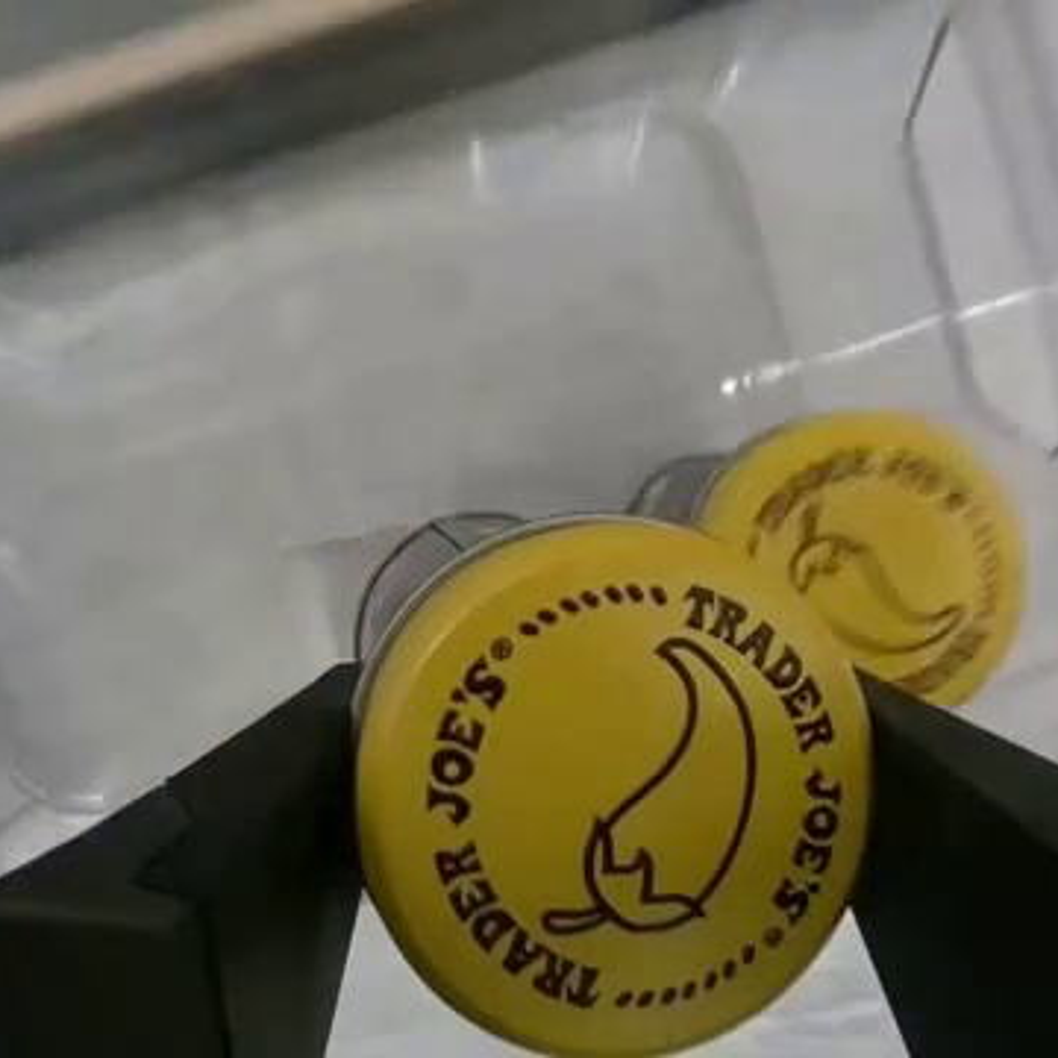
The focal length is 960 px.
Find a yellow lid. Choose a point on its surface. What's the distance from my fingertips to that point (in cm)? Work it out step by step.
Where the fingertips would meet: at (599, 706), depth ≈ 11.0 cm
Yellow lid: at (615, 718), depth ≈ 8.3 cm
Ahead = object depth − fingertip depth = 8.3 − 11.0 = -2.7 cm
Right of the fingertips ≈ -0.1 cm
Down from the fingertips ≈ -0.4 cm
Total distance = √(ahead² + right² + down²) = √((-2.7)² + (-0.1)² + (-0.4)²) = 2.7 cm
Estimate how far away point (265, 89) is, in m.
0.248
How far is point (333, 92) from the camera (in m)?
0.251
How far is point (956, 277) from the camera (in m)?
0.261
